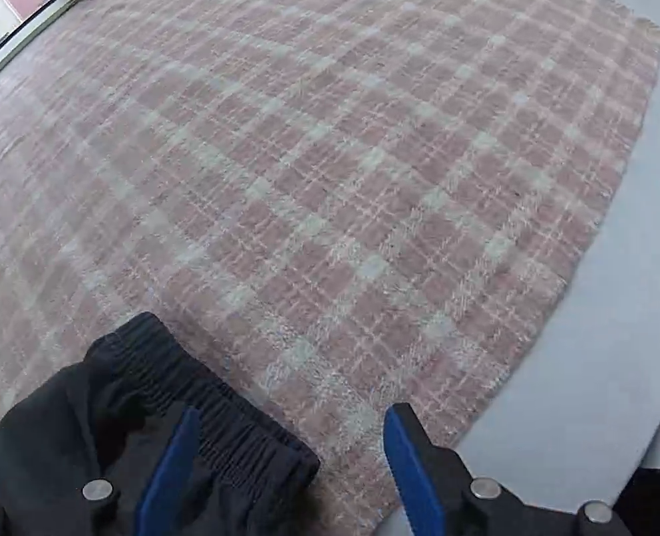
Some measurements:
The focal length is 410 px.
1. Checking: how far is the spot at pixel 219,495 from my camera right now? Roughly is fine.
16 cm, roughly.
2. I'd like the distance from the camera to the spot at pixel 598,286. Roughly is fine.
20 cm or so.
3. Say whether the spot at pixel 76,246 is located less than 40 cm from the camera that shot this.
Yes
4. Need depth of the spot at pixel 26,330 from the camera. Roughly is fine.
24 cm.
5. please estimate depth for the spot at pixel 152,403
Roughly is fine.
Depth: 18 cm.
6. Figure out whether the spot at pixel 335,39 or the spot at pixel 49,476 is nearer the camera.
The spot at pixel 49,476 is closest.
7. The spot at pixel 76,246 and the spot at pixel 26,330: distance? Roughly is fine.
Around 8 cm.
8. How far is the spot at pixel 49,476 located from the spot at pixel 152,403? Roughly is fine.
Around 8 cm.
